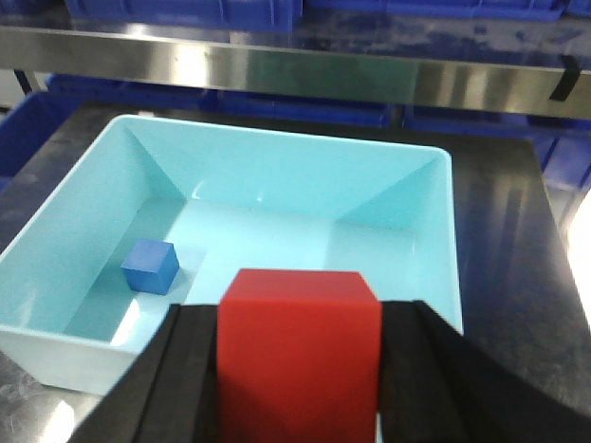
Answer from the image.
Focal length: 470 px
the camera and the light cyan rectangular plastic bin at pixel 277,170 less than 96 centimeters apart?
Yes
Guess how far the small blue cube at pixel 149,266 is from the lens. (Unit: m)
0.404 meters
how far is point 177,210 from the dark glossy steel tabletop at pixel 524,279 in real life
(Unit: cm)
35.0 centimeters
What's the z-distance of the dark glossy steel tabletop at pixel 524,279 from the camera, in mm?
445 millimeters
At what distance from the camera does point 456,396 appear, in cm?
7.8 centimeters
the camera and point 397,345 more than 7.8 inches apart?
No
